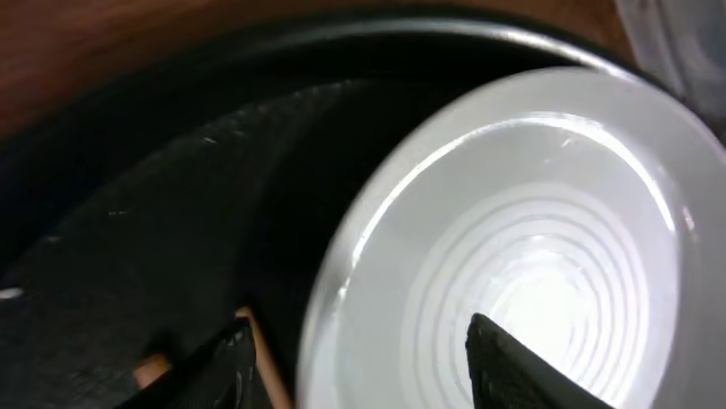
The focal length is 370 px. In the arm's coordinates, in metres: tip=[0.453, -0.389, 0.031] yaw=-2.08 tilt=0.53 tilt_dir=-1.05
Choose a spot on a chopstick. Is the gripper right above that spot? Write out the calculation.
Chopstick: at (263, 362)
Where the gripper would land: (340, 310)
Error right in the image ≈ -0.023 m
Error up in the image ≈ -0.018 m
Image right, in the arm's axes = (cos(yaw), sin(yaw)) = (cos(-2.08), sin(-2.08)) = (-0.487, -0.873)
Image up, in the arm's axes = (-sin(yaw), cos(yaw)) = (0.873, -0.487)
Move = error right · image right + error up · image up = -0.023 · (-0.487, -0.873) + (-0.018) · (0.873, -0.487) = (-0.005, 0.029) m
New position = tip + move = (0.453, -0.389) + (-0.005, 0.029) = (0.448, -0.360) m
Length of the move = √((-0.005)² + 0.029²) = 0.029 m
Lined up (within 0.02 m)? 0.029 ≥ 0.02, so no
